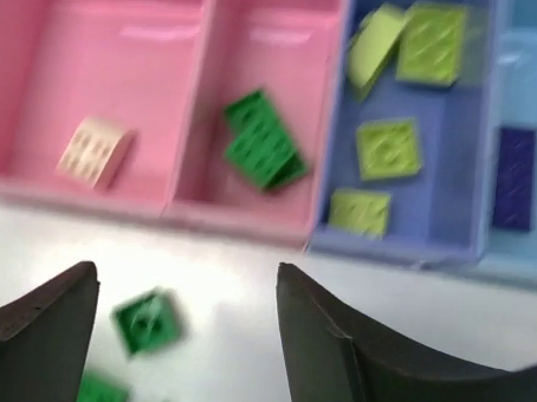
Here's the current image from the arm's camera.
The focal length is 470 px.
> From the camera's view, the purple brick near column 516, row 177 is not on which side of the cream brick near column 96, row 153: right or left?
left
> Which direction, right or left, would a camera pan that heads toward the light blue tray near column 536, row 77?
right
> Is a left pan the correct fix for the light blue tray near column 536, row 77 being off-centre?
no
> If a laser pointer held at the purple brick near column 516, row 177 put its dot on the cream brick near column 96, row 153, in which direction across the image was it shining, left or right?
left
